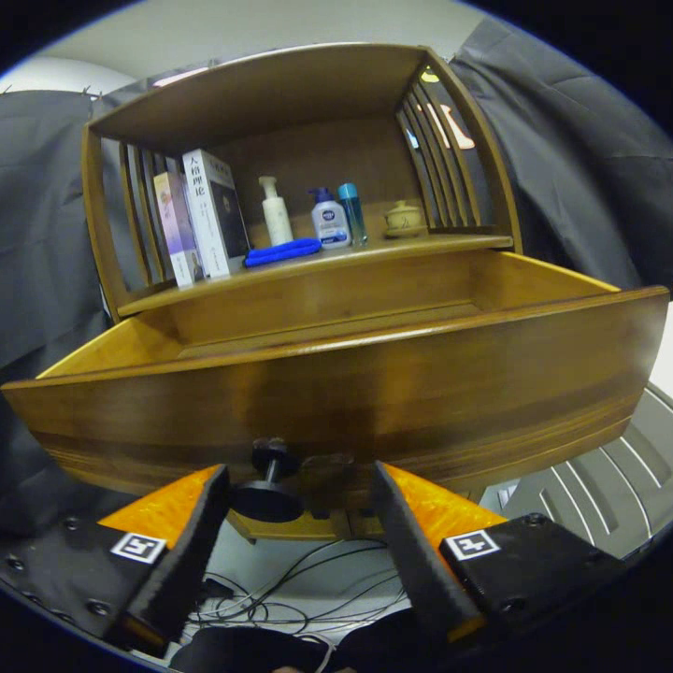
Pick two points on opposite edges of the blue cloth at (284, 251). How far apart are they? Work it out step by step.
True size ~ 13.5 cm
Opposite edges: (244, 261), (321, 243)
Size in pixels = sqrt((321 - 244)**2 + (261 - 243)**2) = 79 px
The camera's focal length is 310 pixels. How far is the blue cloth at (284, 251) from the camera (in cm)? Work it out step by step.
Distance = focal length * true size / size in pixels = 310 * 13.5 / 79 = 53.0 cm
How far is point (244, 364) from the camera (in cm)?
13.9
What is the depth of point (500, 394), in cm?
13.5
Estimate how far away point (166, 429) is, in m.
0.167
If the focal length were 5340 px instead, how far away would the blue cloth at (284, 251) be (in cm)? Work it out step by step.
Distance = focal length * true size / size in pixels = 5340 * 13.5 / 79 = 912.5 cm
